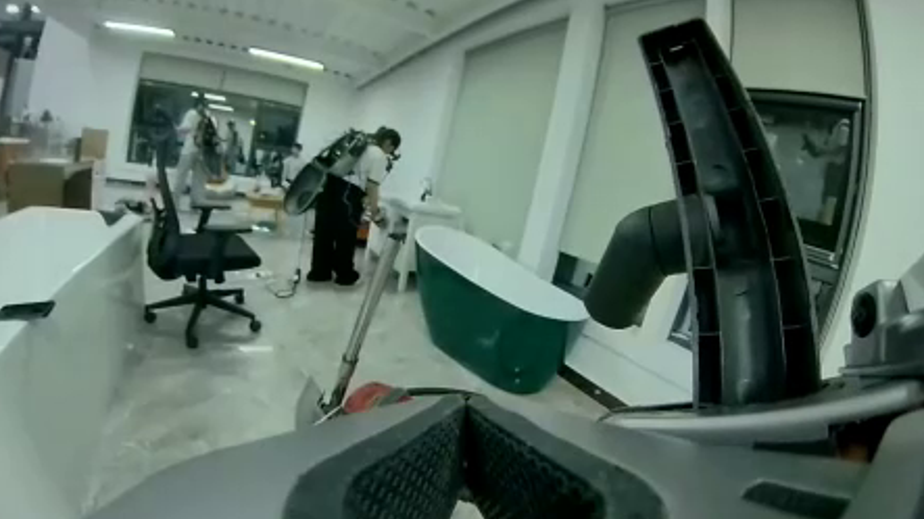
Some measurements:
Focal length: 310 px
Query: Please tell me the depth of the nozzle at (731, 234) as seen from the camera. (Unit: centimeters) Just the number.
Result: 11.8
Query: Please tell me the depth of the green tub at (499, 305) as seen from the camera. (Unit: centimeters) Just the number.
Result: 152.5
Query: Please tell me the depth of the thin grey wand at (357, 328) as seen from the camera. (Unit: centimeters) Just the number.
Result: 65.4
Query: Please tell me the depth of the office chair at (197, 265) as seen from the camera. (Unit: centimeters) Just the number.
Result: 126.3
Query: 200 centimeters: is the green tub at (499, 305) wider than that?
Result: No
